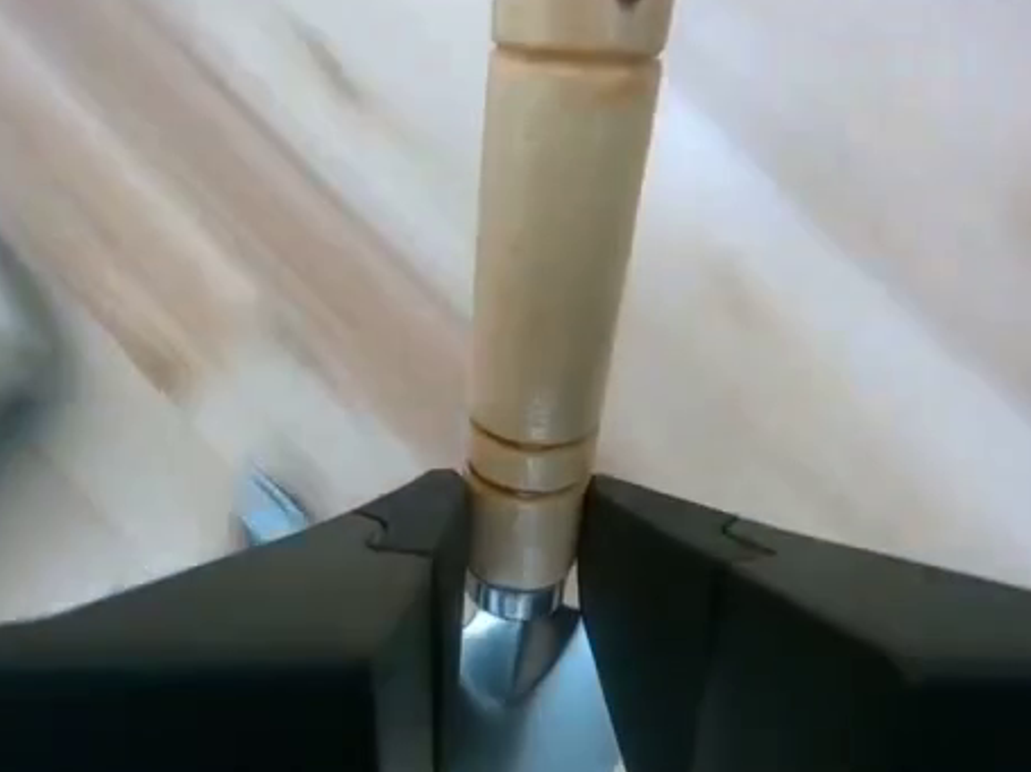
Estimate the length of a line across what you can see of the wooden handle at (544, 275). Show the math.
Physical size ≈ 1.7 cm
Edges: (476, 269), (622, 282)
Apparent size = √((622 − 476)² + (282 − 269)²) = 147 px
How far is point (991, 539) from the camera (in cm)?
16.7
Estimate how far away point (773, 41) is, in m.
0.17
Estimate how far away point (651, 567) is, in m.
0.07
